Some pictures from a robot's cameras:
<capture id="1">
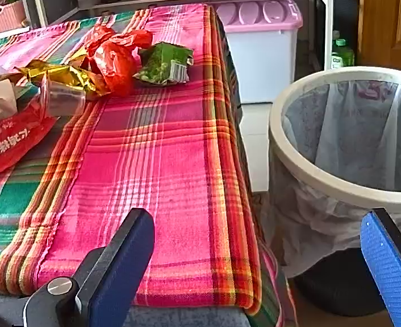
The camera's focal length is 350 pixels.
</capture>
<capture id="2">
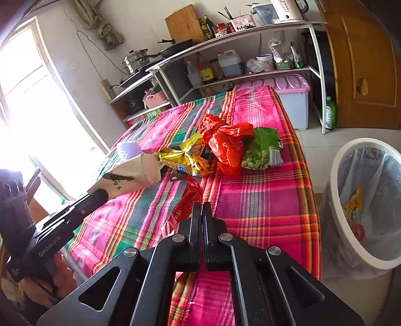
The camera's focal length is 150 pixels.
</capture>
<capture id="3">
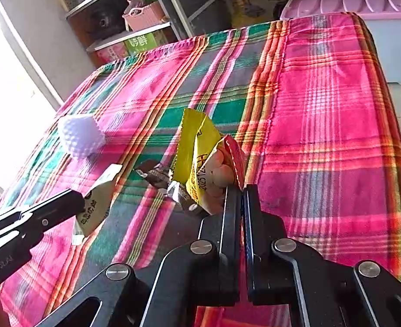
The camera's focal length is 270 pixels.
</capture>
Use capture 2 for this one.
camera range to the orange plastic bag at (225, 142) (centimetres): 19.0
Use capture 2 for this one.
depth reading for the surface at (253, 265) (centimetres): 5.5
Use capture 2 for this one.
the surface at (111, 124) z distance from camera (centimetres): 131.7
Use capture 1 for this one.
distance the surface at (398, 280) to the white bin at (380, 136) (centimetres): 40.9
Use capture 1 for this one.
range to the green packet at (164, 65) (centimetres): 33.1
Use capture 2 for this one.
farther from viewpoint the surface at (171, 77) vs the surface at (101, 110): surface at (101, 110)
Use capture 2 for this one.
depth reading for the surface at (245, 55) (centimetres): 94.6
